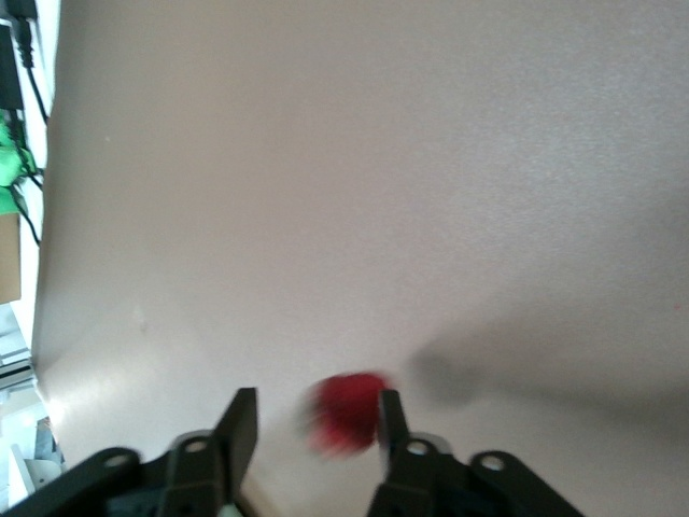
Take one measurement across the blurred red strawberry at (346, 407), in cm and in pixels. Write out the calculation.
Real size ≈ 3.0 cm
Opposite edges: (346, 374), (346, 455)
Size in the image = 455 - 374 = 81 px
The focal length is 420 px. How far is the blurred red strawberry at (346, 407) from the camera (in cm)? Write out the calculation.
Depth = focal length * real size / size in the image = 420 * 3.0 / 81 = 15.6 cm
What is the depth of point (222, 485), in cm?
11.4
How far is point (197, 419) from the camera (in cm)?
40.4
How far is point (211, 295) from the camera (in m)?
0.333
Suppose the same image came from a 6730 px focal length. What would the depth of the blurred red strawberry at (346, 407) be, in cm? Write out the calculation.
Depth = focal length * real size / size in the image = 6730 * 3.0 / 81 = 249.3 cm
